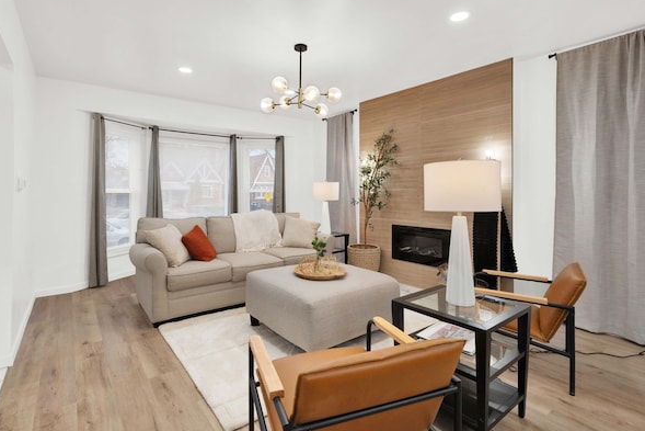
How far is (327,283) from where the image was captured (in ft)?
8.95

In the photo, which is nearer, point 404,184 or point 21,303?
point 21,303

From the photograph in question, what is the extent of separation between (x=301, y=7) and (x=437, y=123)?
2328 mm

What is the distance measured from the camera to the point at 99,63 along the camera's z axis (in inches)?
136

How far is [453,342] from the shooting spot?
113 centimetres

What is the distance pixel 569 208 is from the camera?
320cm

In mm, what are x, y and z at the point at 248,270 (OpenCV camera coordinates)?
(-791, 576, 3561)

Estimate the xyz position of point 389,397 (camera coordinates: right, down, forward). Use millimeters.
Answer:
(213, 582, 1104)

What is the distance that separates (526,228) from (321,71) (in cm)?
279

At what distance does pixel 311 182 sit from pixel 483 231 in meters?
3.48

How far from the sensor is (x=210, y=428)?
1765 millimetres

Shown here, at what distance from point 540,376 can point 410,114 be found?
324cm

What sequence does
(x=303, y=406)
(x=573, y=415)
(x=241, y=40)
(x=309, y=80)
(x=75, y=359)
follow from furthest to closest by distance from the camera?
(x=309, y=80), (x=241, y=40), (x=75, y=359), (x=573, y=415), (x=303, y=406)

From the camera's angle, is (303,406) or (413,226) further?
(413,226)

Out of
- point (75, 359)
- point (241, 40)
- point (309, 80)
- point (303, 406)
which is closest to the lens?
point (303, 406)

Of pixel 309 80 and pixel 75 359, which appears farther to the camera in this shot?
pixel 309 80

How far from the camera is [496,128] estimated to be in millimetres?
3624

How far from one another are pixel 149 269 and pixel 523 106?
13.2 ft

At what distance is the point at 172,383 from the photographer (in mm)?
2161

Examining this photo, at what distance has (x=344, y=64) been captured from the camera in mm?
3627

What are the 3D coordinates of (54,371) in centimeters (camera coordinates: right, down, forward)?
(-183, 106, 227)

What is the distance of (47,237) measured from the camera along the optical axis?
12.9 ft

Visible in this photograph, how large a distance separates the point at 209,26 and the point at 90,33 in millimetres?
1073
